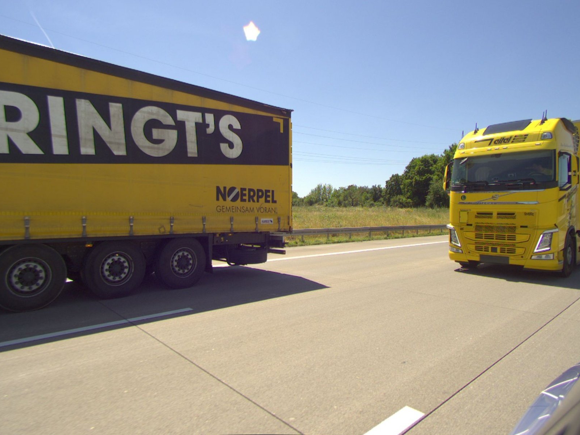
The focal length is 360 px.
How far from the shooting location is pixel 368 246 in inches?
646

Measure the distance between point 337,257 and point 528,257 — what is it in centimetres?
519

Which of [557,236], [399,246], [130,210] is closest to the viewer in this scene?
[130,210]

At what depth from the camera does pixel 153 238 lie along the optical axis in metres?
7.14

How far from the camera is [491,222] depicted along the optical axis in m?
9.54

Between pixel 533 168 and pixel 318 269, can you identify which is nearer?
pixel 318 269

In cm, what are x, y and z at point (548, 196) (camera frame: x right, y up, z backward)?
(585, 46, -863)

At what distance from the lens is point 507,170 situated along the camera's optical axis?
11.1 meters

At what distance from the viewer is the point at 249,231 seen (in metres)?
8.83

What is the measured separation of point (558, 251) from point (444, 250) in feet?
20.5

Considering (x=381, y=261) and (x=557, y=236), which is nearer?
(x=557, y=236)

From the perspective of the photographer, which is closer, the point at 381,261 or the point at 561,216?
the point at 561,216

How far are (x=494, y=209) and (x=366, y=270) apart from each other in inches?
139

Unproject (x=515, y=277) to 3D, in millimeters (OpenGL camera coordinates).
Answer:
(5274, -1353, -8885)

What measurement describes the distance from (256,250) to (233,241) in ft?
1.93

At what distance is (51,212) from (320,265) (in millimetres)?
6839

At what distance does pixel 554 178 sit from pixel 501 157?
1296mm

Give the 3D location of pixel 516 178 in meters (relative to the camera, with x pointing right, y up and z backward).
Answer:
(5.41, 0.92, -9.07)

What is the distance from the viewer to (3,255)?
17.6 feet

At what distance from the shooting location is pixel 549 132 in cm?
890

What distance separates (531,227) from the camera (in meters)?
8.86

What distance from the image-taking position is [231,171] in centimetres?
780

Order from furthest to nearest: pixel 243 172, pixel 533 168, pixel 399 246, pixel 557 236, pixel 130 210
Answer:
pixel 399 246
pixel 533 168
pixel 557 236
pixel 243 172
pixel 130 210
